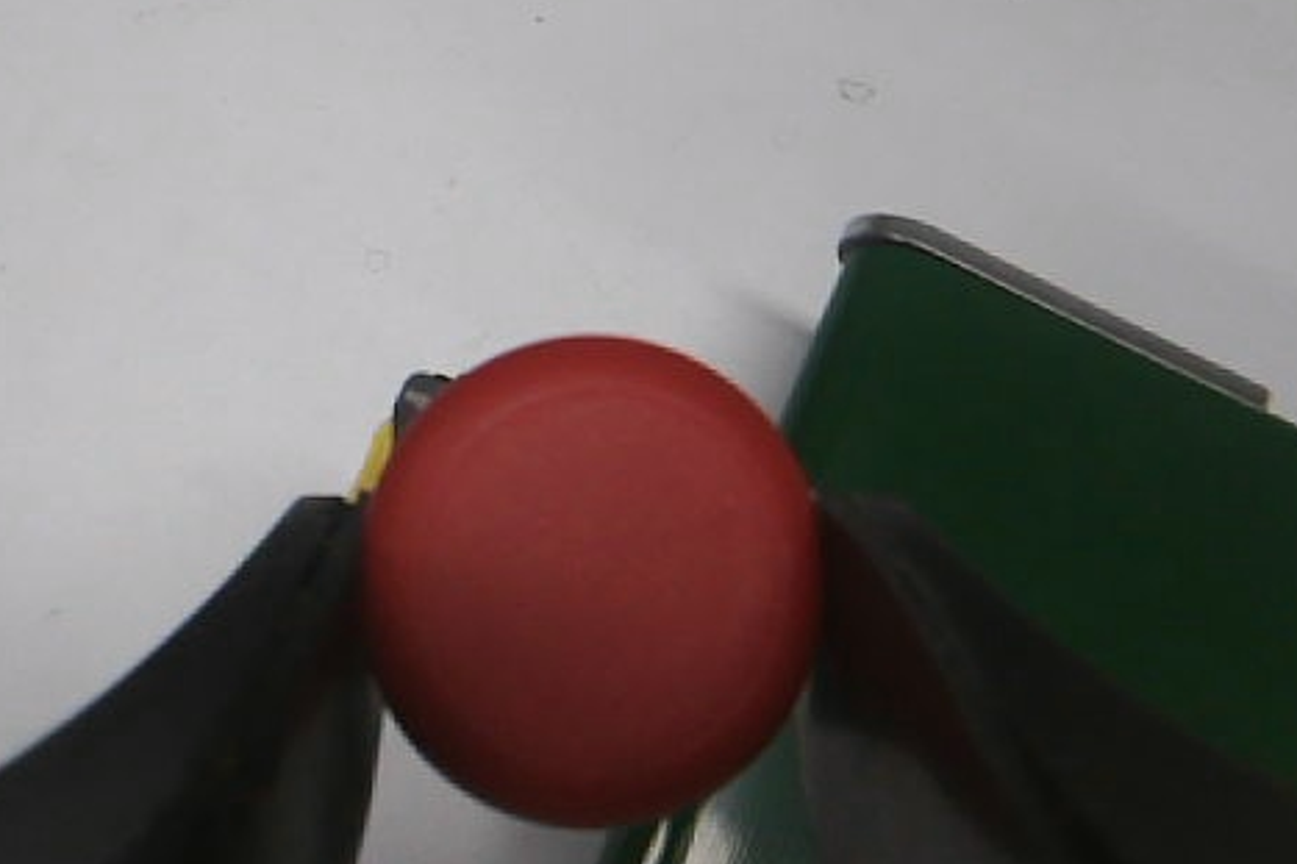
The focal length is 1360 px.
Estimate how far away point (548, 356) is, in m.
0.116
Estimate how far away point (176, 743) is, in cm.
7.9
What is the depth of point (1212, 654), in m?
0.234
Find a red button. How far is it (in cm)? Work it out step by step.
Pixel: (592, 579)
Edges: (592, 337), (592, 823)
Span in pixels = 823 - 337 = 486 px
Actual span ≈ 3.9 cm
Distance = focal length · actual span / span in pixels = 1360 · 3.9 / 486 = 10.9 cm
